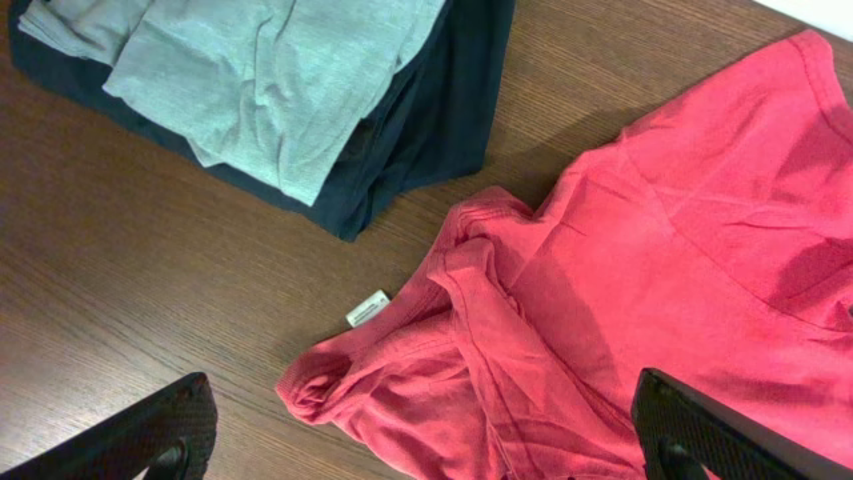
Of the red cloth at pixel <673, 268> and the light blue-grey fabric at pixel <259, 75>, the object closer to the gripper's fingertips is the light blue-grey fabric.
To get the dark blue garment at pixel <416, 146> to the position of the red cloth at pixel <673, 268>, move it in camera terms 18 cm to the right, 8 cm down and 2 cm forward.
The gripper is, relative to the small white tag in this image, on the right.
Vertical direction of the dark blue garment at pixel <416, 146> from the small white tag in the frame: up
